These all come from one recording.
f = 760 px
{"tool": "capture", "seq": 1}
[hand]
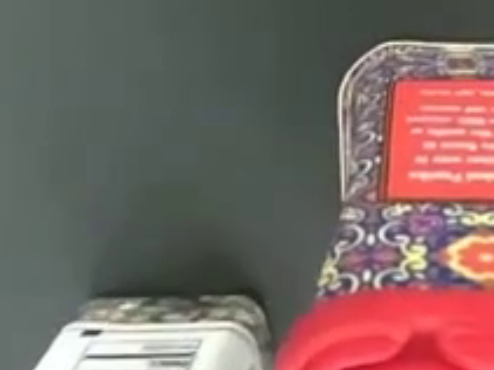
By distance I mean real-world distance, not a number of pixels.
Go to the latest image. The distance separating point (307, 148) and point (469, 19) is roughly 3.7 cm.
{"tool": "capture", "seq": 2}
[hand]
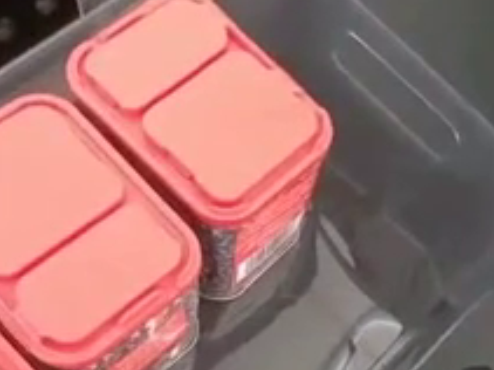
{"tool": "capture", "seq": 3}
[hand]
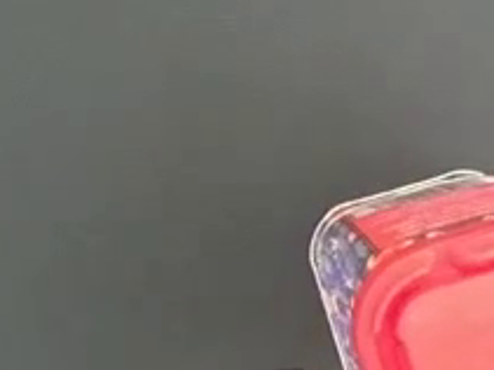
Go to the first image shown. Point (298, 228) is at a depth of 15.2 cm.
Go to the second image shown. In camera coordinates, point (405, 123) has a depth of 25.5 cm.
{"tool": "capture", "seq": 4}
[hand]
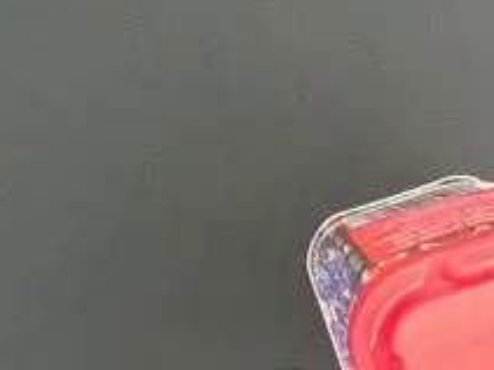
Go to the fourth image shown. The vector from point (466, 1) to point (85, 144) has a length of 8.9 cm.
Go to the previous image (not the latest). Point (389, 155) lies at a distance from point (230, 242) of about 4.1 cm.
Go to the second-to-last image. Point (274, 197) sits 17.4 cm from the camera.
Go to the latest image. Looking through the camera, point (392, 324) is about 9.6 cm away.
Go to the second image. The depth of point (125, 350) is 20.7 cm.
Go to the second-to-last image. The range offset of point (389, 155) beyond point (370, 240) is 5.5 cm.
